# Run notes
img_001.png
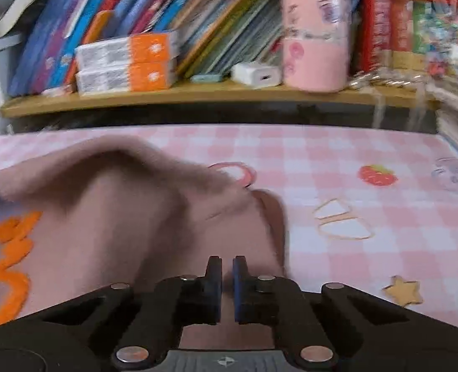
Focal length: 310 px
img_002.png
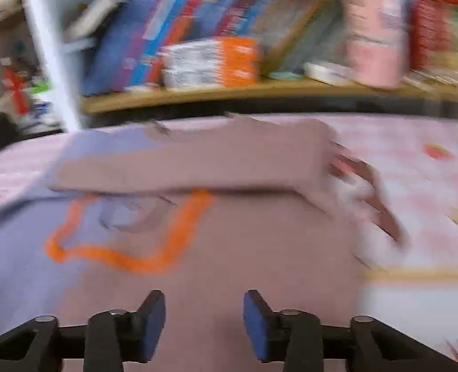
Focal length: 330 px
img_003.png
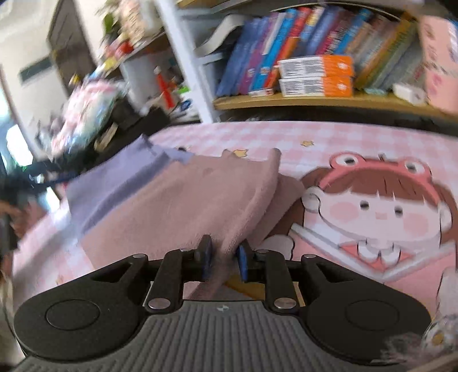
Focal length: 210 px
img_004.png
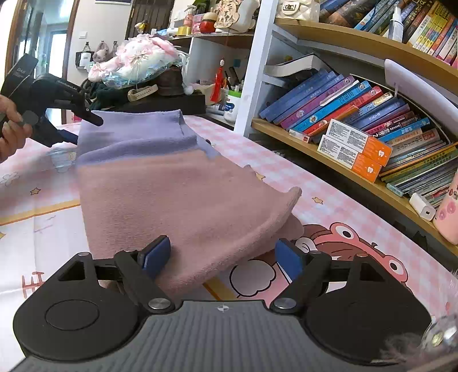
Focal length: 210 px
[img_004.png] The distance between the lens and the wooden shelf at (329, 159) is 40.1 cm.
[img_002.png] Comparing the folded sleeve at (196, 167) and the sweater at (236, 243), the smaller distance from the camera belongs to the sweater.
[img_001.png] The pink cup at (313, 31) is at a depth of 32.9 cm.
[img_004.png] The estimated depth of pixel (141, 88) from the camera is 60.1 cm.
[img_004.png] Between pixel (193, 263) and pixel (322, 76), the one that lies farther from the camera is pixel (322, 76).
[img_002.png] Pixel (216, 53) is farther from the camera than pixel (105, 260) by 27.5 cm.
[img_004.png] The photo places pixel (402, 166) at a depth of 31.9 cm.
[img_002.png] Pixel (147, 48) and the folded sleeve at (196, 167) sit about 35.6 cm from each other.
